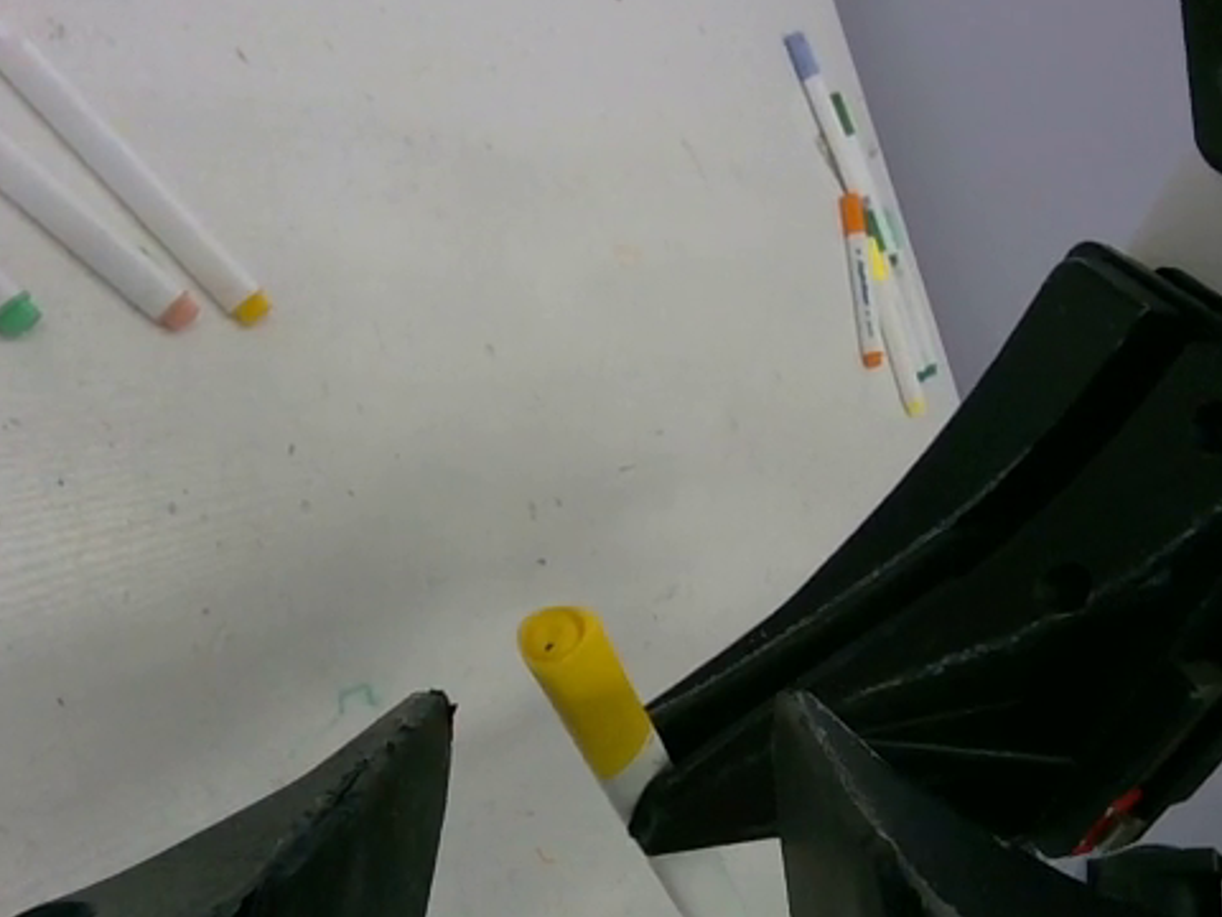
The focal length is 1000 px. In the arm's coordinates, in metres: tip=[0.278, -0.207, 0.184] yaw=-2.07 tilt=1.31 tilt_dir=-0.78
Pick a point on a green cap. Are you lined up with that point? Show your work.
Green cap: at (16, 317)
Spot straight below the gripper: (599, 711)
Gap right in the picture ≈ -0.058 m
Gap up in the picture ≈ 0.114 m
Picture right, in the arm's axes = (cos(yaw), sin(yaw)) = (cos(-2.07), sin(-2.07)) = (-0.479, -0.878)
Picture up, in the arm's axes = (-sin(yaw), cos(yaw)) = (0.878, -0.479)
Move = gap right × picture right + gap up × picture up = -0.058 × (-0.479, -0.878) + 0.114 × (0.878, -0.479) = (0.128, -0.004) m
New position = tip + move = (0.278, -0.207) + (0.128, -0.004) = (0.406, -0.211) m
Length of the move = √(0.128² + (-0.004)²) = 0.128 m
Lined up (within 0.02 m)? 0.128 ≥ 0.02, so no
